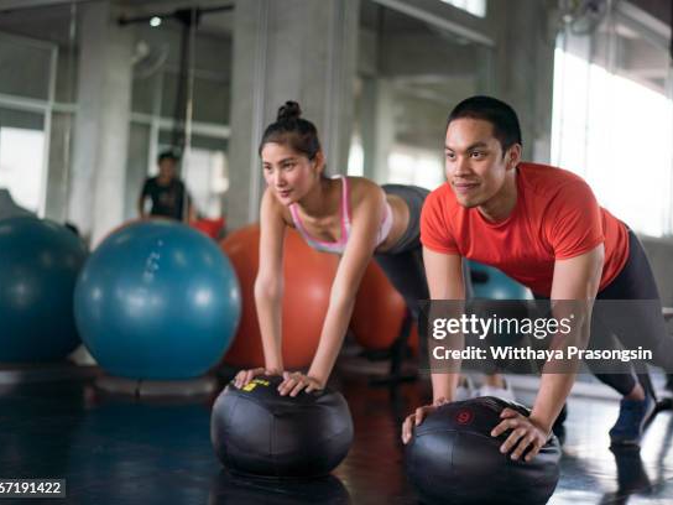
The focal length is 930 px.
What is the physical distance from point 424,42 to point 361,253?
4133 mm

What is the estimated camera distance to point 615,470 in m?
3.06

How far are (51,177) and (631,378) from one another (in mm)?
4769

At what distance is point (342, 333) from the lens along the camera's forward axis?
2.90 metres

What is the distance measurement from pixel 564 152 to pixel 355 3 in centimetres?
199

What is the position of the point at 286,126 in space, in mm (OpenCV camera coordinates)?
(-153, -384, 2835)

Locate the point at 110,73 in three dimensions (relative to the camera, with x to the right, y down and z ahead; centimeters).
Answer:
(-177, -140, 727)

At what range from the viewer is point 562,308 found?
7.53 feet

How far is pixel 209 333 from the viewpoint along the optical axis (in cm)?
447

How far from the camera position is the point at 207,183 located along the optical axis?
6.95 metres

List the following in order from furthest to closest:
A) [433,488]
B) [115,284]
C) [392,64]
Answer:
1. [392,64]
2. [115,284]
3. [433,488]

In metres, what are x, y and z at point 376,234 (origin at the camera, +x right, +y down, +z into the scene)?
(0.14, -0.06, 3.15)

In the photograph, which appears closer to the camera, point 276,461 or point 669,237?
point 276,461

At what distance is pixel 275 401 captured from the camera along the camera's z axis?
8.81ft

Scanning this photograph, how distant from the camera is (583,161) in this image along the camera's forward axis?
508cm

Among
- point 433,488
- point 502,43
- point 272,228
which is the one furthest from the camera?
point 502,43

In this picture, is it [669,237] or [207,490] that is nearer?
[207,490]

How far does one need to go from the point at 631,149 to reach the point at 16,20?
4188 millimetres

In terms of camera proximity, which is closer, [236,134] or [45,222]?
[45,222]

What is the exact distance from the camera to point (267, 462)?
2.68 meters

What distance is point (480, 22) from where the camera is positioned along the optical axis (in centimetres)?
622

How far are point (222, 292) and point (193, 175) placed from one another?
268 centimetres

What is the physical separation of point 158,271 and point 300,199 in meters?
1.55
